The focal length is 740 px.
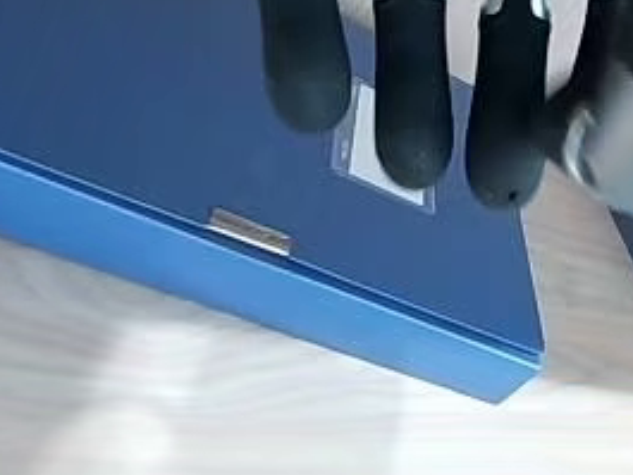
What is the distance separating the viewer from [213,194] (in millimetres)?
298

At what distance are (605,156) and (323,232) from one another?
22.1 centimetres

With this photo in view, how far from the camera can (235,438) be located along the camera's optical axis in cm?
28.0

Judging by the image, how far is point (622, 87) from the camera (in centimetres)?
8.3

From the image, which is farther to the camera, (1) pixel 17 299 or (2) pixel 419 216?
(2) pixel 419 216

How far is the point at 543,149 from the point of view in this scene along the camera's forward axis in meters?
0.111

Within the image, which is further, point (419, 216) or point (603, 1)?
point (419, 216)

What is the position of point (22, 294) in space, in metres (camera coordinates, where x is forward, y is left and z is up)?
(0.280, 0.095, -0.017)

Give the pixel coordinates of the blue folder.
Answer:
[118,110]

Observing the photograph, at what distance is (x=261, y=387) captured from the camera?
0.298m

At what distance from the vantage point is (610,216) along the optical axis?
532 millimetres

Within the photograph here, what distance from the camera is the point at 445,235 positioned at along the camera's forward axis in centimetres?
35.4

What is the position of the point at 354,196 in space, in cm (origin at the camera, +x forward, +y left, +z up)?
(34.1, -1.7, 1.9)

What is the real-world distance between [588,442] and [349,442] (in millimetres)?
139

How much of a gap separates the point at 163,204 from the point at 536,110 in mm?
191

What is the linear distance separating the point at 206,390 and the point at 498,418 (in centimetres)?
13.7

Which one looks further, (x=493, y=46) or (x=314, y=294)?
(x=314, y=294)

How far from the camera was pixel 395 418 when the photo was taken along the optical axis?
1.045 ft

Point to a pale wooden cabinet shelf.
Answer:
(46, 445)
